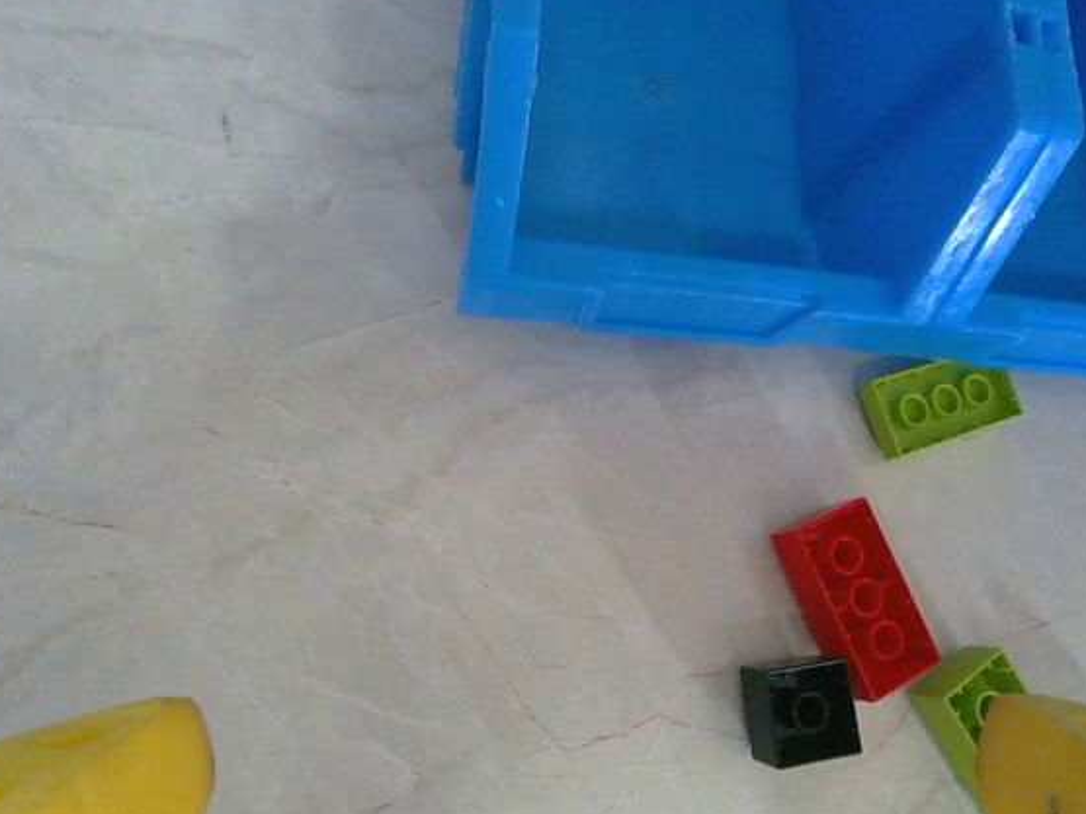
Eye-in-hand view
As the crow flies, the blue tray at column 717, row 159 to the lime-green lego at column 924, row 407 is 5.1 inches.
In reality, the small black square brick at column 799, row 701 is 1.4 inches wide.
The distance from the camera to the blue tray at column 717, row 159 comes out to 12.1 inches.
